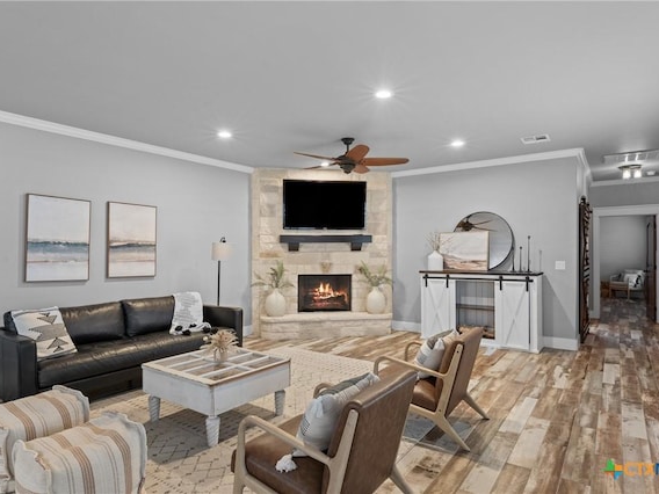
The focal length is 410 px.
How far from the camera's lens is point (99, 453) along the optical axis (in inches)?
82.0

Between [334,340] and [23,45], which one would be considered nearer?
[23,45]

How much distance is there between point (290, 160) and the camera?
6.39m

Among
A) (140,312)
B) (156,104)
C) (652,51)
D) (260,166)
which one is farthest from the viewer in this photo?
(260,166)

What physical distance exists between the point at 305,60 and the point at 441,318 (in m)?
4.52

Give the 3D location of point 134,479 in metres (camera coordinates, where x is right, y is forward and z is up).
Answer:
(-1.04, 2.20, -1.23)

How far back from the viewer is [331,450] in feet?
5.79

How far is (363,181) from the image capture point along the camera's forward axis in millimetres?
7131

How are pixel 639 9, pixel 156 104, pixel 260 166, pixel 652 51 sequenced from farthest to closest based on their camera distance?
1. pixel 260 166
2. pixel 156 104
3. pixel 652 51
4. pixel 639 9

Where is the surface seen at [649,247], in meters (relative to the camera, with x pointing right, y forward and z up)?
(7.52, 9.72, -0.01)

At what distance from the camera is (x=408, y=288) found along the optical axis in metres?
7.21

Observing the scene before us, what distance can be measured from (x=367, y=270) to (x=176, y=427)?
4.31m

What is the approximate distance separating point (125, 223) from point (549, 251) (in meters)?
5.83

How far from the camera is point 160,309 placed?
5002 millimetres

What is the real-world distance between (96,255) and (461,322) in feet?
16.9

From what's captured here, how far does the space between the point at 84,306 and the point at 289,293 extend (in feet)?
10.5

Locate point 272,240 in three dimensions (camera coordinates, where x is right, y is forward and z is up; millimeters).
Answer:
(-965, 6952, 108)

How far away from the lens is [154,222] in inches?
219

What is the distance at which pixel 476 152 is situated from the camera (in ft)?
19.4

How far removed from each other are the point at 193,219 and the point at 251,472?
15.1ft

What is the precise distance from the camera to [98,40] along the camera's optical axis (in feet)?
9.13

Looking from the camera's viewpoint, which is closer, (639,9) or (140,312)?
(639,9)

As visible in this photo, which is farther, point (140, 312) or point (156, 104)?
point (140, 312)
